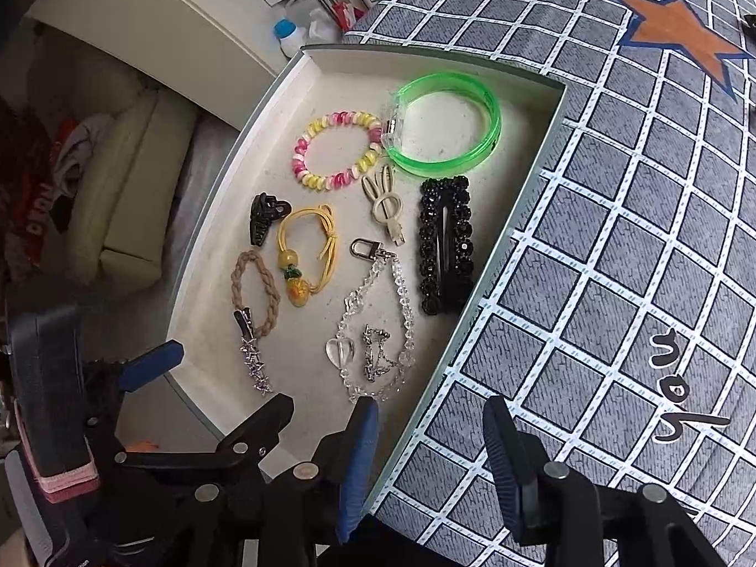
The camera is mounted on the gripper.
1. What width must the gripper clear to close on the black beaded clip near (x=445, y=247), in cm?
It's about 2.9 cm across.
